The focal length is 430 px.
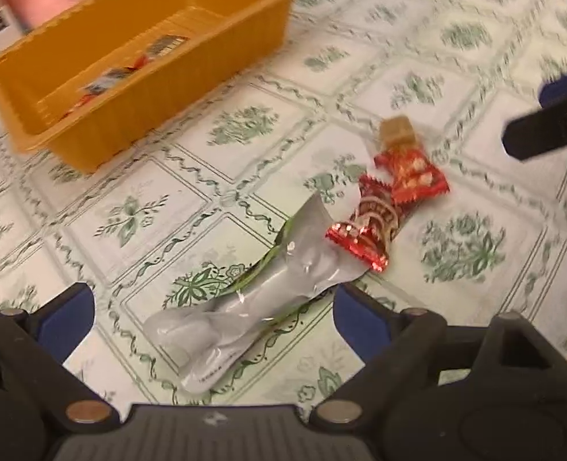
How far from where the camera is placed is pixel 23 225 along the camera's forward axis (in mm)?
280

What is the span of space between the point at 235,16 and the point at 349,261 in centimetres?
19.8

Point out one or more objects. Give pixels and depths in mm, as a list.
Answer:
- crinkled silver packet (253, 305): 194 mm

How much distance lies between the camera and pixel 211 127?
12.03 inches

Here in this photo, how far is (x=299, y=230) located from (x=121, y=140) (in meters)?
0.170

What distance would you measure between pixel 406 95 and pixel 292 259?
0.164 metres

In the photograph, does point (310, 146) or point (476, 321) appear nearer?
point (476, 321)

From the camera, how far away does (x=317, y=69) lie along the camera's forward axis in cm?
32.9

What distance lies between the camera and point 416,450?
0.055 metres

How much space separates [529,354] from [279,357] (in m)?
0.134

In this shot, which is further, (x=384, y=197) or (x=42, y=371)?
(x=384, y=197)

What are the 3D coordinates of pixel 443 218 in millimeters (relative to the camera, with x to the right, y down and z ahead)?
(89, -5, 227)

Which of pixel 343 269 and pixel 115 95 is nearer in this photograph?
pixel 343 269

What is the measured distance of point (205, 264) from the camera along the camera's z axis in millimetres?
236

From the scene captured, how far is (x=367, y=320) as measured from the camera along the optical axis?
0.115 m

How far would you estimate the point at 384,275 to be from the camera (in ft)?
0.701

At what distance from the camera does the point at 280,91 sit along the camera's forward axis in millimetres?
318

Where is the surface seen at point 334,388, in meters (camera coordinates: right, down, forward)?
(0.025, 0.071, 0.184)
